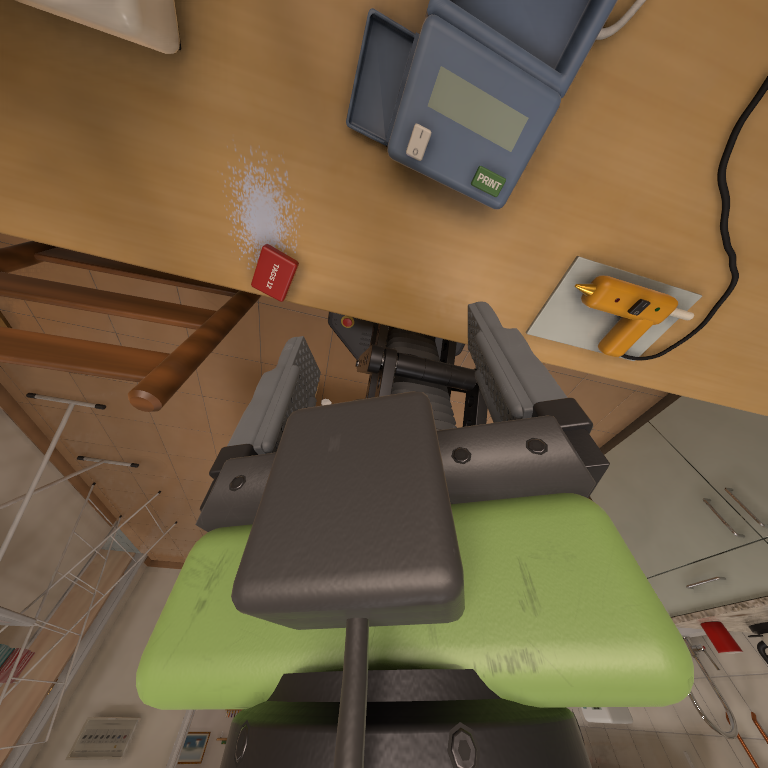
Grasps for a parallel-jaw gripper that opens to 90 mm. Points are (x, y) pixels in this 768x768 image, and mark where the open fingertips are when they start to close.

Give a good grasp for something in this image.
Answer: [[251, 258], [300, 286]]

